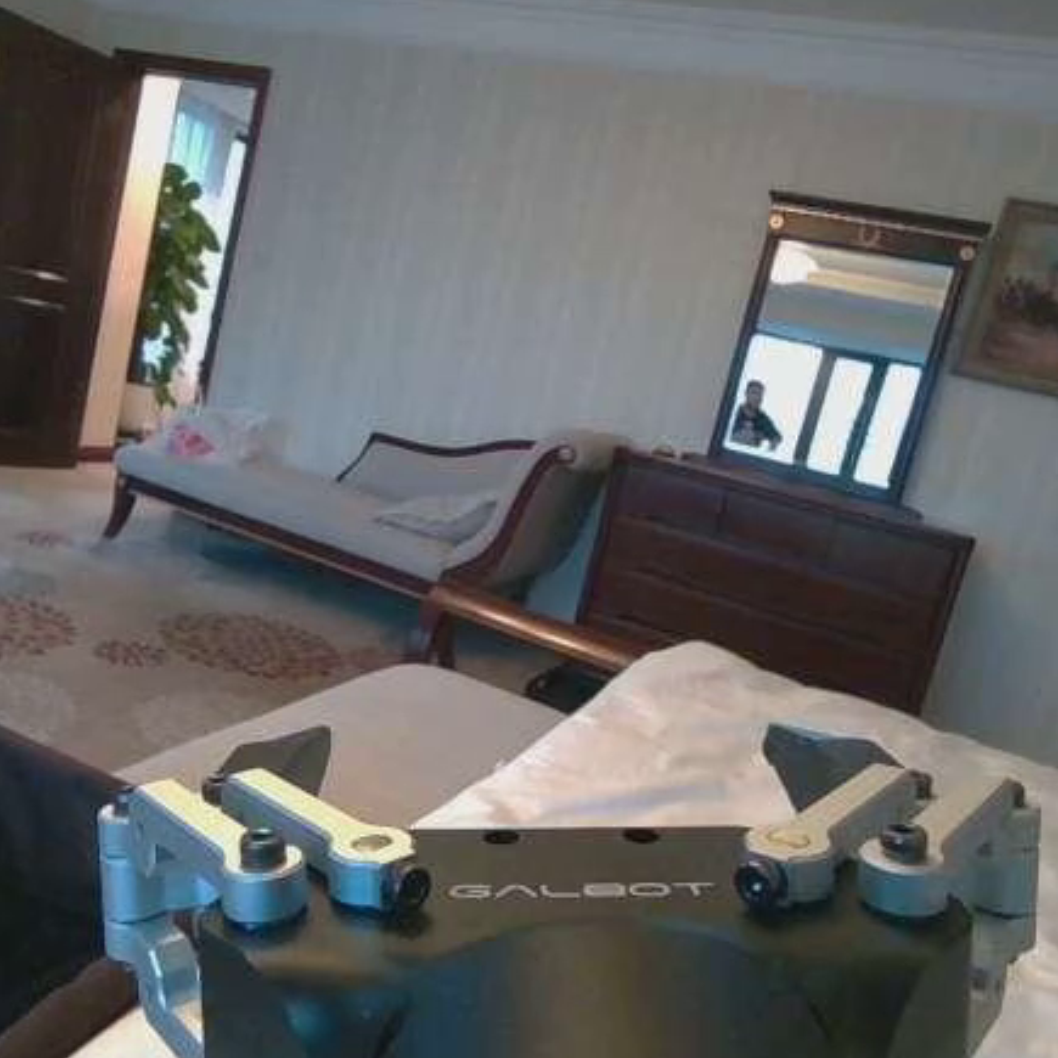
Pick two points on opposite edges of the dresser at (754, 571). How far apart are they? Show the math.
Physical span: about 150.1 cm
Edges: (598, 531), (946, 621)
Span in pixels = sqrt((946 - 598)^2 + (621 - 531)^2) = 359 px
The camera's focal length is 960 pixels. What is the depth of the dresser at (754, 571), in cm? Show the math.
Depth = focal length * physical span / span in pixels = 960 * 150.1 / 359 = 401.4 cm
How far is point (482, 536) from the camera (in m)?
4.348
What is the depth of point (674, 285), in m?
4.787
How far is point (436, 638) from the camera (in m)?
2.577
